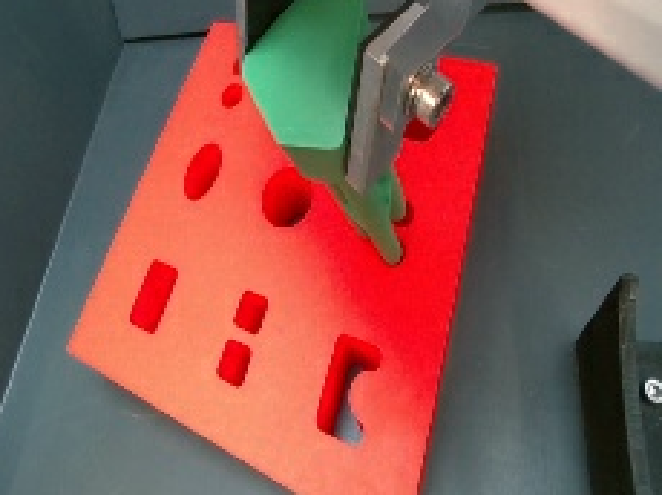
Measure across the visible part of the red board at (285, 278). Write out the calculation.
Physical size ≈ 23.0 cm
Edges: (112, 245), (452, 310)
Size in the image = √((452 − 112)² + (310 − 245)²) = 346 px
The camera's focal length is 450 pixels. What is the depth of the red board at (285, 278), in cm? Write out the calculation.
Distance from the camera = focal length × physical size ÷ size in the image = 450 × 23.0 ÷ 346 = 29.9 cm
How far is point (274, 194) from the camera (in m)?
0.320
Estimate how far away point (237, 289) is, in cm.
28.5
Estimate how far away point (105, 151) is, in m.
0.437
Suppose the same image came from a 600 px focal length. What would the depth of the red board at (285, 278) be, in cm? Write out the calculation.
Distance from the camera = focal length × physical size ÷ size in the image = 600 × 23.0 ÷ 346 = 39.9 cm
